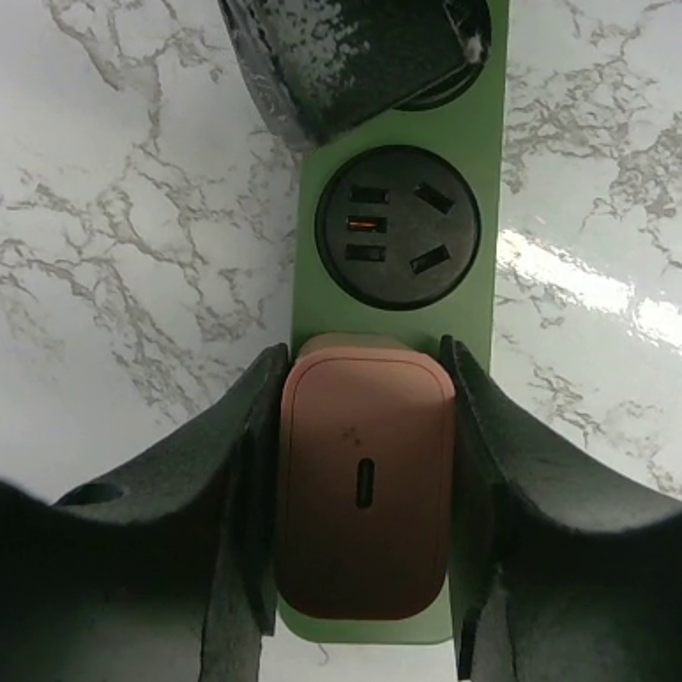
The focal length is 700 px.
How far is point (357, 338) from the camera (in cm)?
13.5
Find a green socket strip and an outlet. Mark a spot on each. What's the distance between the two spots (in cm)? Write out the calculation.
Green socket strip: at (460, 129), depth ≈ 15.6 cm
Outlet: at (396, 223), depth ≈ 15.3 cm
Difference in the image plane ≈ 2.6 cm
Depth difference = 15.6 - 15.3 = 0.3 cm
Straight-line distance = sqrt(difference in the image plane^2 + depth difference^2) = sqrt(2.6^2 + 0.3^2) = 2.6 cm
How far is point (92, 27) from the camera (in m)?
0.183
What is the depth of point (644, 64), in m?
0.189
